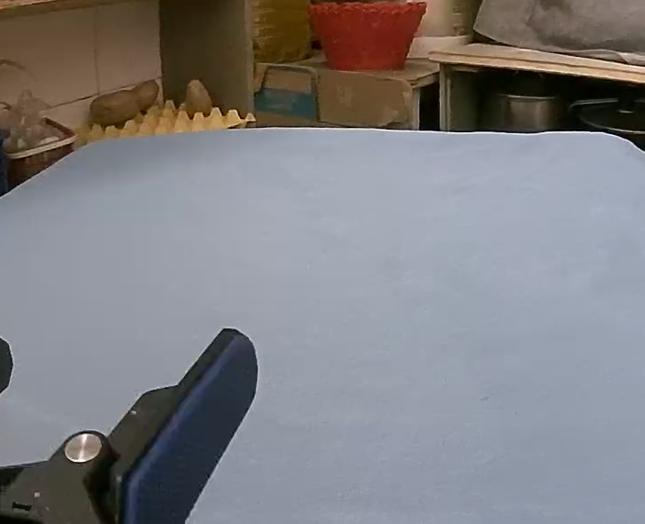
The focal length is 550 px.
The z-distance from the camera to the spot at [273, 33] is 110 centimeters.
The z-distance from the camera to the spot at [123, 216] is 49 centimeters.
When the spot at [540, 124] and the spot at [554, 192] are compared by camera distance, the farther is the spot at [540, 124].
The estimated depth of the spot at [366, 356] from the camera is 29 centimeters.
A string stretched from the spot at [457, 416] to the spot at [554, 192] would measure 30 centimeters.
